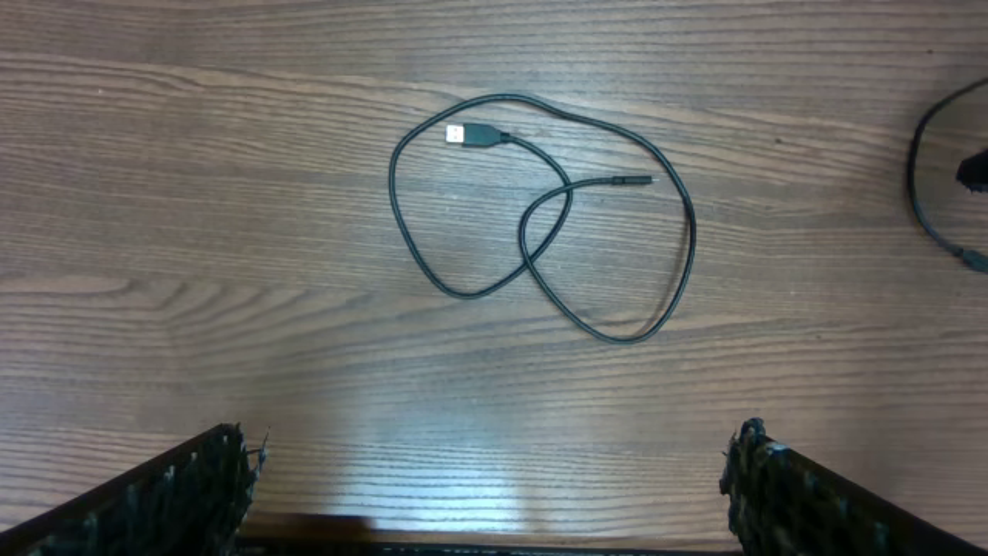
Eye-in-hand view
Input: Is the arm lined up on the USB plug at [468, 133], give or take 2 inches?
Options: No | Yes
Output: Yes
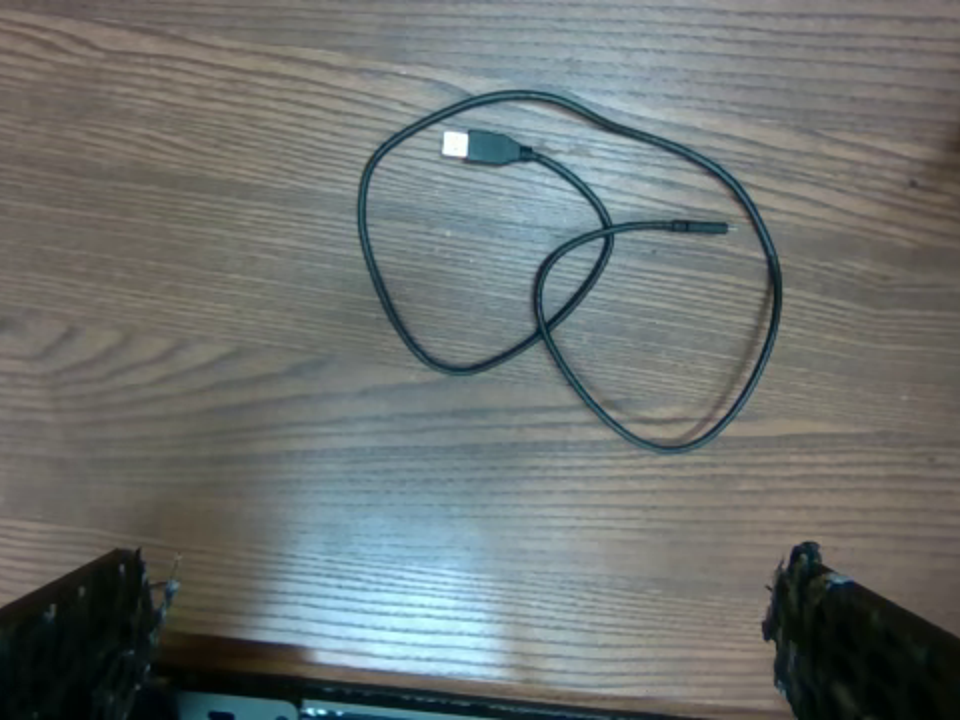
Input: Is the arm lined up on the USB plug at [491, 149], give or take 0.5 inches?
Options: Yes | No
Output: No
